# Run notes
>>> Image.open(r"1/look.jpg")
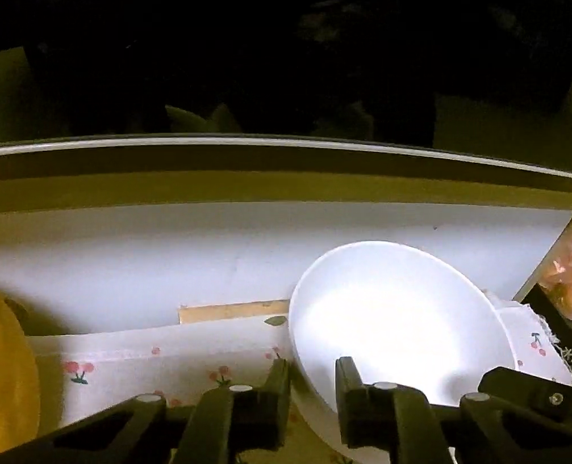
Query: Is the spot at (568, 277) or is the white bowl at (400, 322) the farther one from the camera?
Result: spot at (568, 277)
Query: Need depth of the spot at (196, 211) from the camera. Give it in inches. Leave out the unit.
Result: 7.6
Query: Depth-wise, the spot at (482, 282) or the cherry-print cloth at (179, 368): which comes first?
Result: cherry-print cloth at (179, 368)
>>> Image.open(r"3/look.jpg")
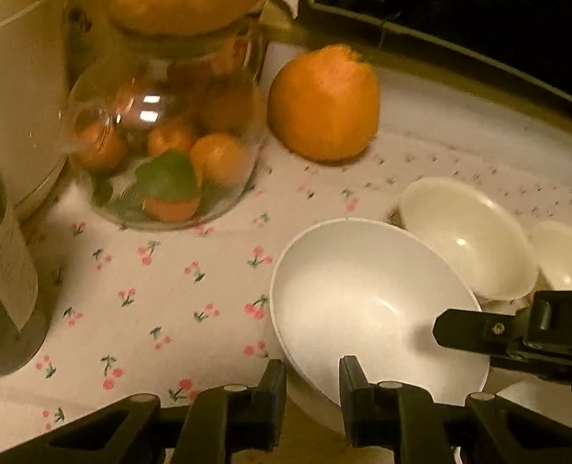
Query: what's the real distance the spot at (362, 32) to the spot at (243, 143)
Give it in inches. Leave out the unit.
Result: 8.2
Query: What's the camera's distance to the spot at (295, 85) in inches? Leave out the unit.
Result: 12.8
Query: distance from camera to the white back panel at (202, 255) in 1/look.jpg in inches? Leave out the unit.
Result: 8.1
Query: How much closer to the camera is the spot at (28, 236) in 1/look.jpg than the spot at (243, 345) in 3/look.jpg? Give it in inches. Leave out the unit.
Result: 2.3
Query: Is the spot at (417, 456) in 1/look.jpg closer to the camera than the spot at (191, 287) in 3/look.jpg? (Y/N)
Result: Y
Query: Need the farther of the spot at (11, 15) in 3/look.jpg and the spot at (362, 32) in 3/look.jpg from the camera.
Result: spot at (362, 32) in 3/look.jpg
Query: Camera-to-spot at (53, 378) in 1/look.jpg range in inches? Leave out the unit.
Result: 6.7
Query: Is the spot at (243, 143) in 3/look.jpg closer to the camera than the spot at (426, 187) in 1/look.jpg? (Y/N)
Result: N
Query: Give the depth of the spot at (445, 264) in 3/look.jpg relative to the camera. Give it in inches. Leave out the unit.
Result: 8.2
